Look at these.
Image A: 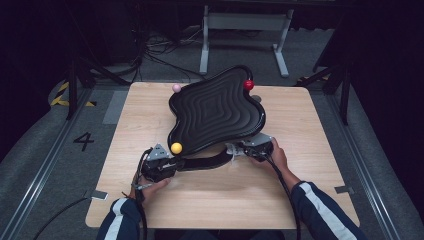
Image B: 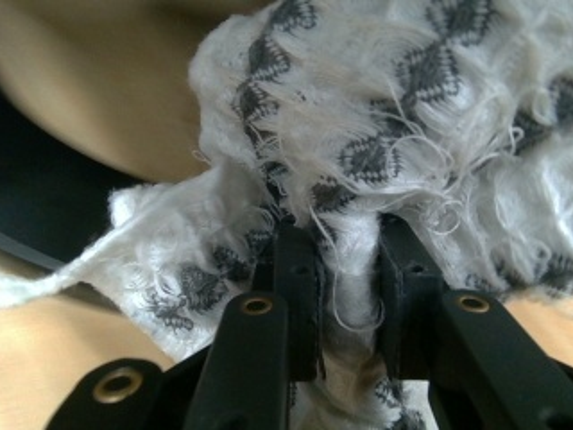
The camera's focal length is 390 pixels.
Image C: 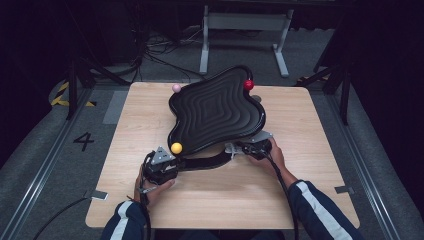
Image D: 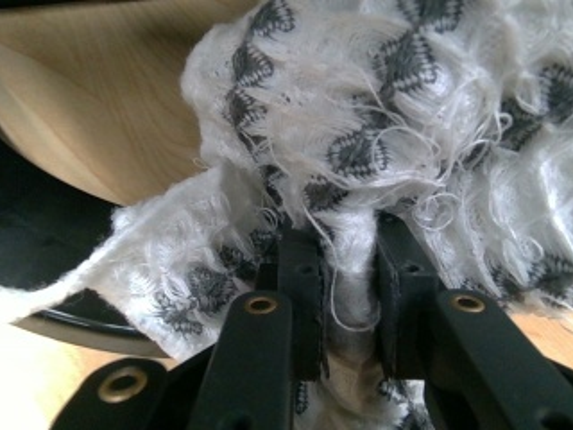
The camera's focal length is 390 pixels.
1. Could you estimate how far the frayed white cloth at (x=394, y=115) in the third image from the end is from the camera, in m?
0.082 metres
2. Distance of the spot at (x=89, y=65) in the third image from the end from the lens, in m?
0.161 metres
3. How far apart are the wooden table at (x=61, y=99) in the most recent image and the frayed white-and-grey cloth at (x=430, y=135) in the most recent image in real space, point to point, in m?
0.145 metres
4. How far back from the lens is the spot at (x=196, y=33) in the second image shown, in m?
0.195 metres
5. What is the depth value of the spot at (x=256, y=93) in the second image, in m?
0.090 metres
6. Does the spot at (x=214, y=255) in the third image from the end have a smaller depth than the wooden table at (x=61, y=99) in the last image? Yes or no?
yes
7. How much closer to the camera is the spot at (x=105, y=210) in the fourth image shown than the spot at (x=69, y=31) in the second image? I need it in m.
0.056 metres
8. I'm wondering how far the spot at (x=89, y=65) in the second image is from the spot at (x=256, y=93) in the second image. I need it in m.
0.107 metres
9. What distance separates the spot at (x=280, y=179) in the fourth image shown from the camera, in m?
0.092 metres
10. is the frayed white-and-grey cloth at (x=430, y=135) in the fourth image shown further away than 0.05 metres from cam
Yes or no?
yes
